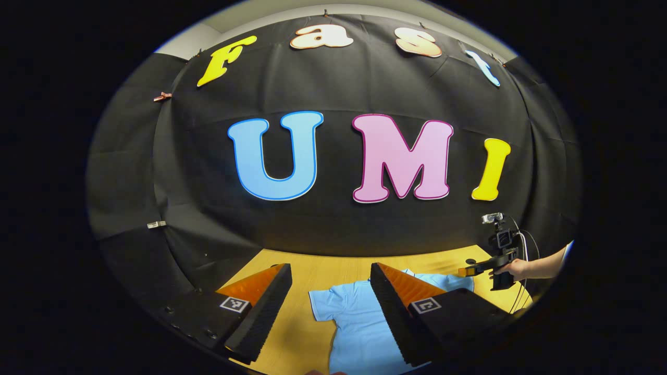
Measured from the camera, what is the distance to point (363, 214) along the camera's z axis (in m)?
0.580

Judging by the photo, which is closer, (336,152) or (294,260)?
(336,152)

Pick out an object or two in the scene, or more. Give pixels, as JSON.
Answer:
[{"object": "shirt", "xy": [354, 323]}]

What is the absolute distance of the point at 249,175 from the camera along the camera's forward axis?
0.537 meters

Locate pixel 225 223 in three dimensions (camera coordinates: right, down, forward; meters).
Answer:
(-0.517, 0.169, 0.644)

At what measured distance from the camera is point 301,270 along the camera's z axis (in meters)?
0.605

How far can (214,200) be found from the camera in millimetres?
601

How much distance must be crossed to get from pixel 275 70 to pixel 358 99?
33.1 centimetres

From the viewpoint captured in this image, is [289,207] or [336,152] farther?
[289,207]

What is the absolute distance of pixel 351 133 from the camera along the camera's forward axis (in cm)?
48.5

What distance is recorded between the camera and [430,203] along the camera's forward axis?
55.1cm

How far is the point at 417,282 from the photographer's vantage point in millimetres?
97

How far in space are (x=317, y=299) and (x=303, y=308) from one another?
61 millimetres

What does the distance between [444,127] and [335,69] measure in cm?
43.0

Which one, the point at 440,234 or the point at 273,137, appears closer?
the point at 273,137

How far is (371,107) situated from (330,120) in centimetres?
13.8

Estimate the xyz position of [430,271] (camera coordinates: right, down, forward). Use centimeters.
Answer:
(38.7, 38.1, 54.6)

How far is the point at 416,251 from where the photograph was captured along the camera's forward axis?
0.659 meters
